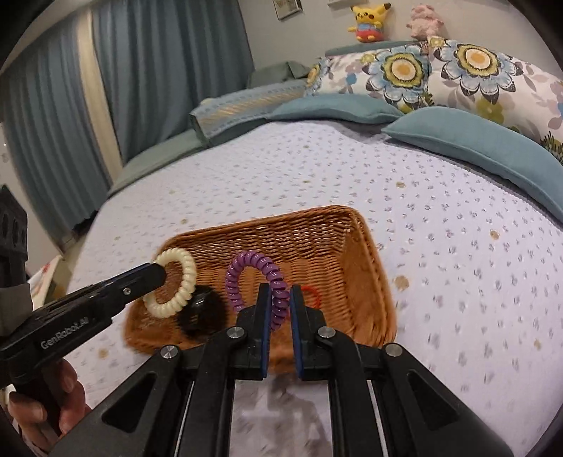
Input: From where this photo was taken, how far away is the spot at <217, 87> in mm?
Output: 1852 mm
Input: Does the spot at <370, 336> appear closer to the camera than the spot at <199, 164> in this picture?
Output: Yes
Input: If I drew a straight line from the spot at <289, 149> to the spot at <286, 136>, how long would it be in mm?
Output: 114 mm
Input: Can you tell how far the spot at <294, 243> is from the camera in mm?
Output: 288 mm
Input: Can you tell how far the spot at <356, 194> is from the camera in mm?
Output: 416 mm
